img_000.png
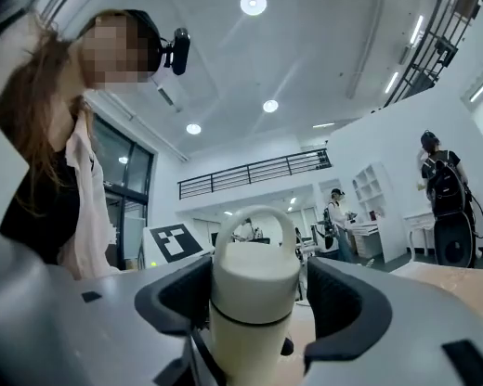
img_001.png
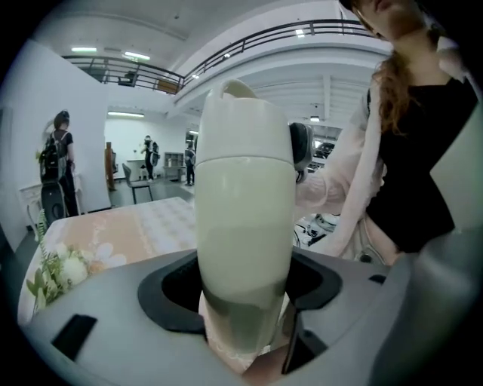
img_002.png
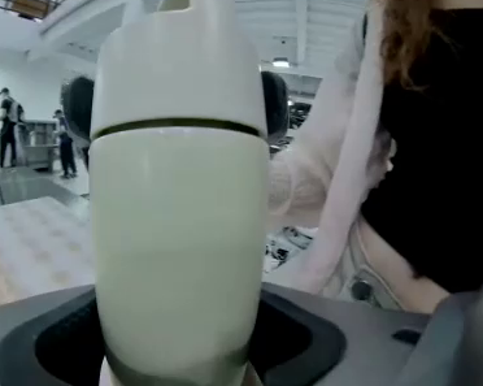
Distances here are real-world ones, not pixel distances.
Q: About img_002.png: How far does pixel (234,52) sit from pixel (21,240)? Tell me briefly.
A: I get 0.51 m.
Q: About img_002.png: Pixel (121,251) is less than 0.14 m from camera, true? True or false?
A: True.
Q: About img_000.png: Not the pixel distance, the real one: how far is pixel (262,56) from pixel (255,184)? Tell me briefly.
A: They're about 4.28 m apart.
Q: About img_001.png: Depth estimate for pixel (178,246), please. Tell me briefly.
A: About 0.29 m from the camera.
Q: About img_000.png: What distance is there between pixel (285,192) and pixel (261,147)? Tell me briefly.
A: 2.09 m or so.
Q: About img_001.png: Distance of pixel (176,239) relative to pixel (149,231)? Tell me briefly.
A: Estimated: 0.11 m.
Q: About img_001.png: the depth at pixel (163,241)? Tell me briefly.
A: 0.29 m, roughly.
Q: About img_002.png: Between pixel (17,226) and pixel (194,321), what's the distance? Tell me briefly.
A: roughly 0.52 m
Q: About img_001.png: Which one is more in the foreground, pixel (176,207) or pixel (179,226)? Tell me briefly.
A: Pixel (179,226).
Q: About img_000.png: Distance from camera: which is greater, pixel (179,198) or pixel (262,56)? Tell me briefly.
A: Pixel (179,198) is farther.
